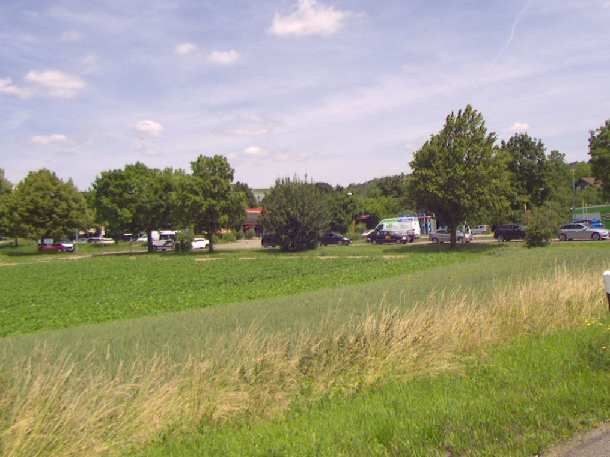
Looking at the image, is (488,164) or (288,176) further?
(288,176)

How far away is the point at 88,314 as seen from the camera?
20087 millimetres

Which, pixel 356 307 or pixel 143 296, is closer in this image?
pixel 356 307

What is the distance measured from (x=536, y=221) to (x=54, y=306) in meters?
33.9

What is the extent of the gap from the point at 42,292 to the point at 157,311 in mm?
10852

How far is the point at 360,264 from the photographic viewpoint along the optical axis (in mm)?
37173

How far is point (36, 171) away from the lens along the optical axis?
2842 inches

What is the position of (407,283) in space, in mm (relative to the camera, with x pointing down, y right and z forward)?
(2137, 4189, 24347)

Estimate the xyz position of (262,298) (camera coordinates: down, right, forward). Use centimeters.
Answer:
(246, -152, 2193)

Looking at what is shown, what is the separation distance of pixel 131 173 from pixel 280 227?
18.0 m

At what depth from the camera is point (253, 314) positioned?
55.2 ft

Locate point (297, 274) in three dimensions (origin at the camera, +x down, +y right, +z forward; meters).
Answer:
(2.53, -0.43, 34.41)

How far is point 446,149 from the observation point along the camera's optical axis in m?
46.6

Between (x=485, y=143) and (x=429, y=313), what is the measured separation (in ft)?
117

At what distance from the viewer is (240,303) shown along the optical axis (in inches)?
791

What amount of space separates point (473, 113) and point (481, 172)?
5.60 meters

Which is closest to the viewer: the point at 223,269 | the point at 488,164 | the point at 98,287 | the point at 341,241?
the point at 98,287

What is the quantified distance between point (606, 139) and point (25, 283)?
191 ft

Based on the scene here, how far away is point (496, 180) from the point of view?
44.0m

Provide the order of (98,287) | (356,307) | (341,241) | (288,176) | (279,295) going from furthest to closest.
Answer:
(341,241) > (288,176) > (98,287) > (279,295) > (356,307)

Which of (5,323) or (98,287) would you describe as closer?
(5,323)

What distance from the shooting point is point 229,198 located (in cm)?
5731

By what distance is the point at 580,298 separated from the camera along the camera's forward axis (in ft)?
27.8
